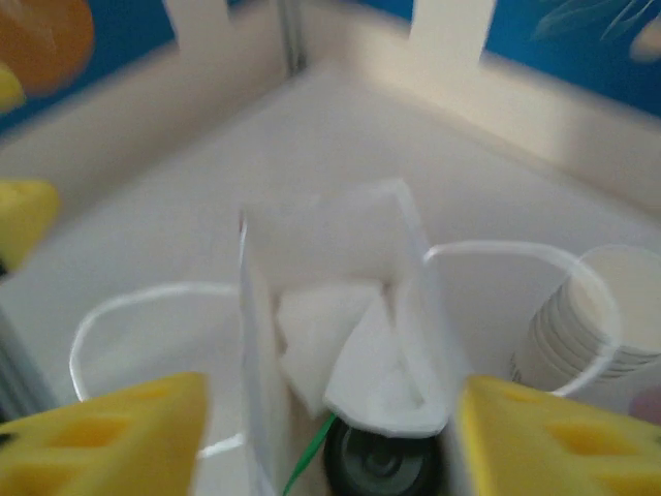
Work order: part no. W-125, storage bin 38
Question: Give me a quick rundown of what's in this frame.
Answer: A blurry view down into an open white bag with white rope-like handles, holding crumpled white paper, a round black object and a thin green strip, with stacked paper cups to the right and yellow gripper fingers at the edges.

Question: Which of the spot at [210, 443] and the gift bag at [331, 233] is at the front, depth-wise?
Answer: The gift bag at [331, 233]

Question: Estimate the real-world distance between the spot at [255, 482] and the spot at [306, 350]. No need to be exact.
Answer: 14 cm

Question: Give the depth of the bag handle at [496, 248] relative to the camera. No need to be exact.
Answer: 55 cm

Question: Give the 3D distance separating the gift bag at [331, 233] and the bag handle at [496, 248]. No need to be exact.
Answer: 34 cm

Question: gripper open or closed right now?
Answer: Open

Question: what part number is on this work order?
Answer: W-125

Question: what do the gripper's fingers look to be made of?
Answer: They look like yellow molded plastic.

